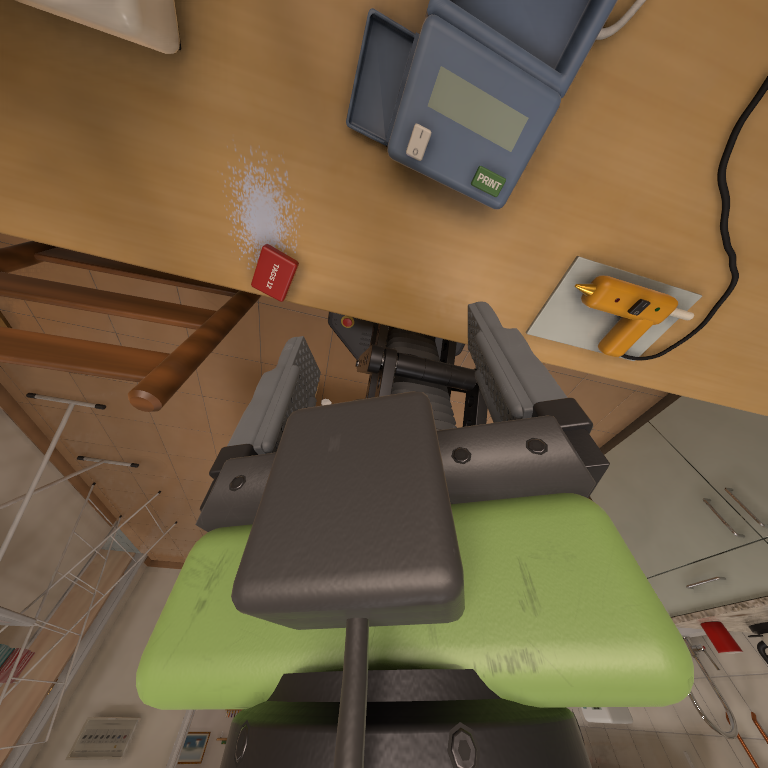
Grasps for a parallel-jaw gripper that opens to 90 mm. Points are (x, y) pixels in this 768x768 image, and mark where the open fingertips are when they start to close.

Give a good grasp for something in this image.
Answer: [[251, 258], [300, 286]]

